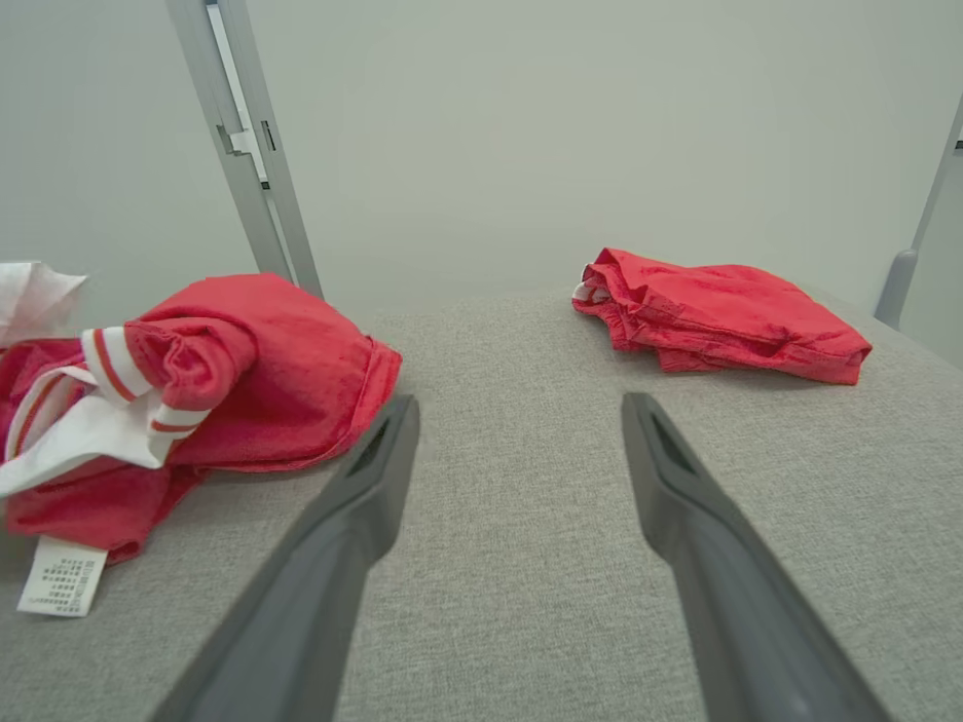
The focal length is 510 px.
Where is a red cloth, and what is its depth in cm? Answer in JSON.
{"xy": [723, 316], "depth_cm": 30.9}
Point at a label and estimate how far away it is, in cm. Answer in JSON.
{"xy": [70, 563], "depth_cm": 20.7}
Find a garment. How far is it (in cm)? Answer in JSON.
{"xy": [65, 443], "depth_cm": 19.9}
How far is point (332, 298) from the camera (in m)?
0.755
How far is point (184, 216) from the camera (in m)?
0.671
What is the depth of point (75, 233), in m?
0.666
